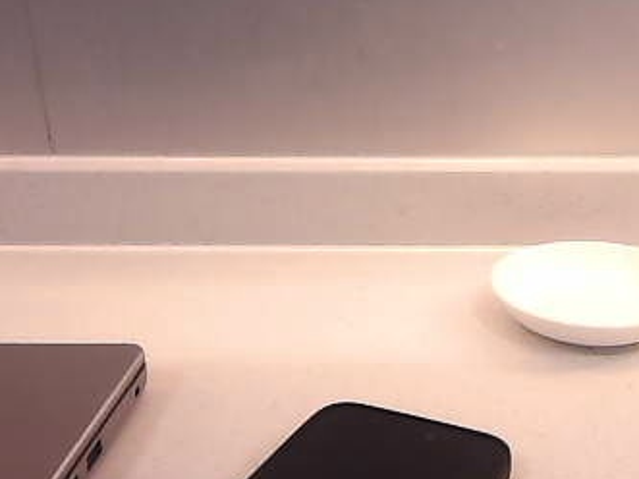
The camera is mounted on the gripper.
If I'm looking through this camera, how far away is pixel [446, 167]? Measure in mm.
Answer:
512mm.
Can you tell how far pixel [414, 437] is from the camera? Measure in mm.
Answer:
322mm.
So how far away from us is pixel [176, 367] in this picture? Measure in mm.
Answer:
410mm.
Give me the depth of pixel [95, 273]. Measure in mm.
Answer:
521mm.
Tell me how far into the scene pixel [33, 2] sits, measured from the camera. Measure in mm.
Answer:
524mm.
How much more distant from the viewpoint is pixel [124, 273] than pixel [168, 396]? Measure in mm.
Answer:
132mm.
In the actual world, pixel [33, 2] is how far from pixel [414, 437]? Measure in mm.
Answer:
346mm.
